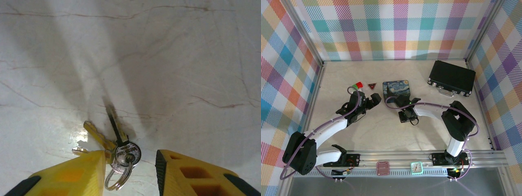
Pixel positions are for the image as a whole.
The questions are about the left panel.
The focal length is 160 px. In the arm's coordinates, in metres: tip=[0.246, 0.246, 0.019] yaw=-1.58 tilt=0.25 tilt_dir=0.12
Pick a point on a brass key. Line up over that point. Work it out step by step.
Brass key: at (97, 138)
Spot straight below the gripper: (131, 155)
Offset right in the image ≈ -0.021 m
Offset up in the image ≈ 0.009 m
Image right, in the arm's axes = (cos(yaw), sin(yaw)) = (cos(-1.58), sin(-1.58)) = (-0.009, -1.000)
Image up, in the arm's axes = (-sin(yaw), cos(yaw)) = (1.000, -0.009)
Move = offset right × image right + offset up × image up = -0.021 × (-0.009, -1.000) + 0.009 × (1.000, -0.009) = (0.009, 0.021) m
Target = tip + move = (0.246, 0.246) + (0.009, 0.021) = (0.255, 0.267) m
Distance to move = √(0.009² + 0.021²) = 0.023 m
Lined up already (within 0.02 m)? 0.023 ≥ 0.02, so no
